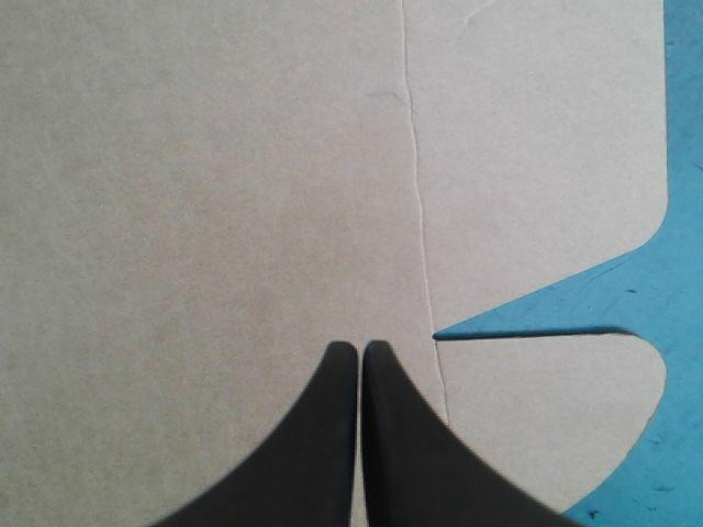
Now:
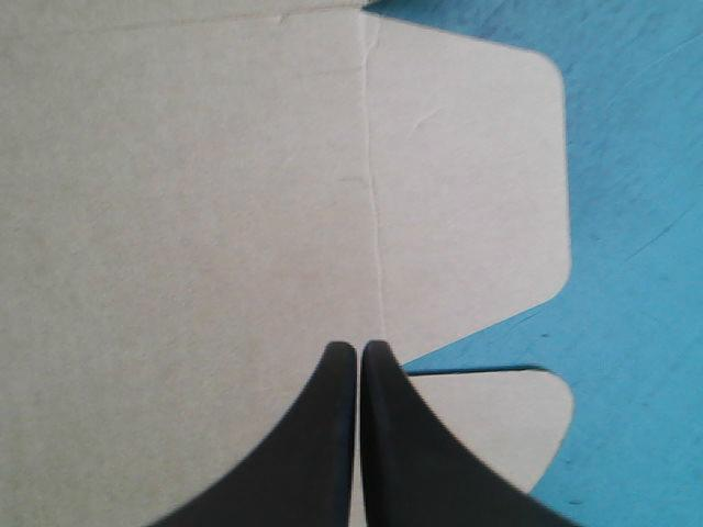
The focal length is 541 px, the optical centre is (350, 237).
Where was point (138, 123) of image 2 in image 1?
[108, 22]
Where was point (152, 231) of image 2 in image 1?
[134, 162]
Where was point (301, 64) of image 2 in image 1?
out of view
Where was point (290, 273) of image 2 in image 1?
[307, 215]
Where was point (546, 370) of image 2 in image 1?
[632, 334]
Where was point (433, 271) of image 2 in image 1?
[488, 212]
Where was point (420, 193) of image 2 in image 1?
[474, 110]
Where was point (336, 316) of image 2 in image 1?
[365, 268]
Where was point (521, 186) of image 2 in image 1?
[609, 97]
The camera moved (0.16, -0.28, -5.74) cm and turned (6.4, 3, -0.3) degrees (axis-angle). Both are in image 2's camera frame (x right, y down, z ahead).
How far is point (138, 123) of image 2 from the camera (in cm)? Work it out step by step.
Match in image 1: (108, 22)
Lens distortion: small
Without the rotation = (108, 22) rotated by (-6.4, -3, 0.3) degrees = (84, 84)
Disparity in x = 84 - 138 = -54 px
Pixels from centre = 84 - 350 = -266 px
Depth = (focal length · move right - pixels from centre · move ahead) / disparity = (541 · 0.16 - (-266) · (-5.74)) / (-54) = (86.56 - 1526.84) / (-54) = -1440.28 / (-54) = 26.7 cm
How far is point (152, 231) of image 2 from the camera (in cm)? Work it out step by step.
Match in image 1: (134, 162)
Lens distortion: small
Without the rotation = (134, 162) rotated by (-6.4, -3, 0.3) degrees = (103, 221)
Disparity in x = 103 - 152 = -49 px
Pixels from centre = 103 - 350 = -247 px
Depth = (focal length · move right - pixels from centre · move ahead) / disparity = (541 · 0.16 - (-247) · (-5.74)) / (-49) = (86.56 - 1417.78) / (-49) = -1331.22 / (-49) = 27.2 cm
